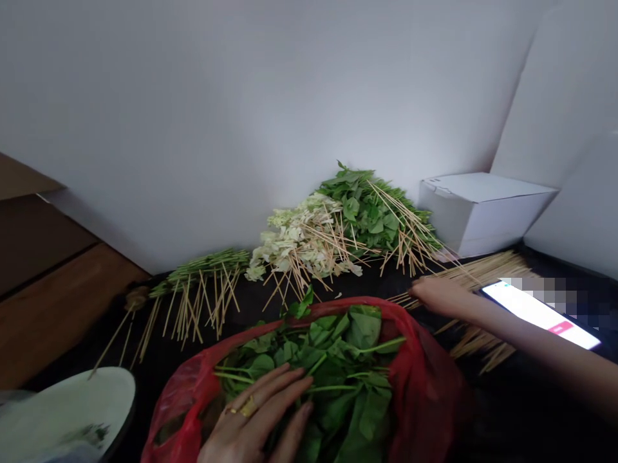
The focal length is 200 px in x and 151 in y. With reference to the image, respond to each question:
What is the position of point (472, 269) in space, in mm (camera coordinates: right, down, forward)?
(403, 126, 434)

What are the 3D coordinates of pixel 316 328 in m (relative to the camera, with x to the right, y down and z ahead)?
(0.014, 0.204, 0.318)

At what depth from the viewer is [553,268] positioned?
0.34 meters

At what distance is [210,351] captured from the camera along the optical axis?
0.973ft

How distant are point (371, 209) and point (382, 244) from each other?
136 mm

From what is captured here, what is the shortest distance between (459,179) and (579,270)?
374 mm

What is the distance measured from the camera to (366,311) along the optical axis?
0.32 m

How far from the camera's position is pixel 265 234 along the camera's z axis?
60.4 cm

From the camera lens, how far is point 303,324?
0.35 metres

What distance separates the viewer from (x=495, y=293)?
333 millimetres

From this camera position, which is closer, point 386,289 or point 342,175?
point 386,289

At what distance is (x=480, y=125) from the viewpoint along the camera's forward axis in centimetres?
52.3

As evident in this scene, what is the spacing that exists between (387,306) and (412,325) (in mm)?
50

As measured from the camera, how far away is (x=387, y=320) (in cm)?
30.1

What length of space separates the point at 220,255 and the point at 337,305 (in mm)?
402

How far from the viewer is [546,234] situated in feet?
1.22

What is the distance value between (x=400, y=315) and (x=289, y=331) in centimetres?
19.7

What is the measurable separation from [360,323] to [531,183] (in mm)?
556

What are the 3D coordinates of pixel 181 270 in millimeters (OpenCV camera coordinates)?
(-338, 140, 610)
